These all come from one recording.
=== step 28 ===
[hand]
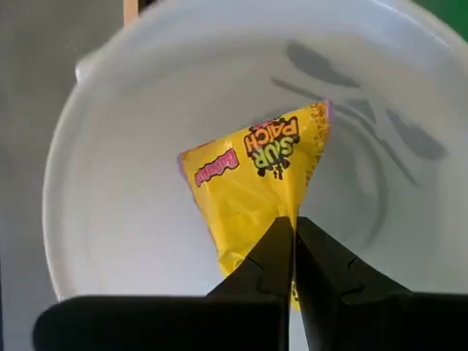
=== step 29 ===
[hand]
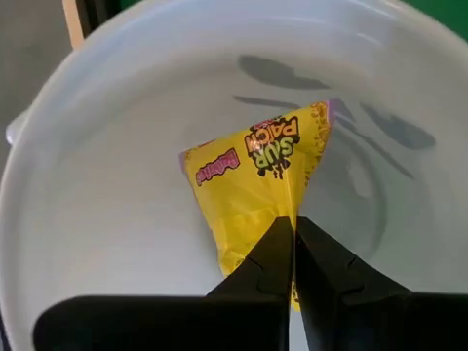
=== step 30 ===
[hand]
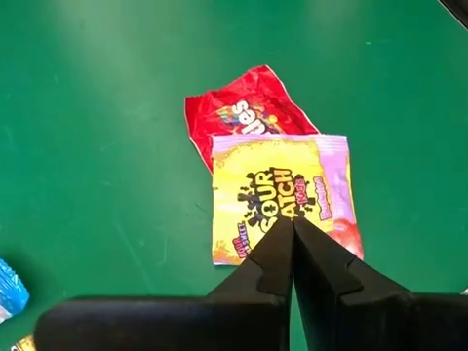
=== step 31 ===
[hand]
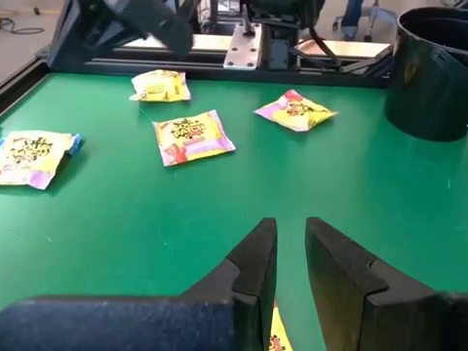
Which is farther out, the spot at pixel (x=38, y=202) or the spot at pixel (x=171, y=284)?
the spot at pixel (x=38, y=202)
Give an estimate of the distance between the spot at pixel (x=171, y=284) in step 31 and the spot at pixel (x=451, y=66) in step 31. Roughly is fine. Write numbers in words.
thirty-three centimetres
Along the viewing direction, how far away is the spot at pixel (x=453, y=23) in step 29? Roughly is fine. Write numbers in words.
sixteen centimetres
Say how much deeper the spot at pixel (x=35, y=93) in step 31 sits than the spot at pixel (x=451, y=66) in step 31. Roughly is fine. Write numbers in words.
eighteen centimetres
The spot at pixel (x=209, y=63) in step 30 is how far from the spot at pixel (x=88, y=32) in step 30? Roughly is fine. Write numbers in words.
nine centimetres
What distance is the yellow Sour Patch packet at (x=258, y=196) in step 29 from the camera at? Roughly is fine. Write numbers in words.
eleven centimetres
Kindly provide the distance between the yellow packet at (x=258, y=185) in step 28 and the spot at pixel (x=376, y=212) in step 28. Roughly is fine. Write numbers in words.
eleven centimetres
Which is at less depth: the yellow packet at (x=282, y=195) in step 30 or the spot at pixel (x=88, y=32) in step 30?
the yellow packet at (x=282, y=195) in step 30
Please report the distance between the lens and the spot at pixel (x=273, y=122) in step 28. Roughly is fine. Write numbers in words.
eleven centimetres
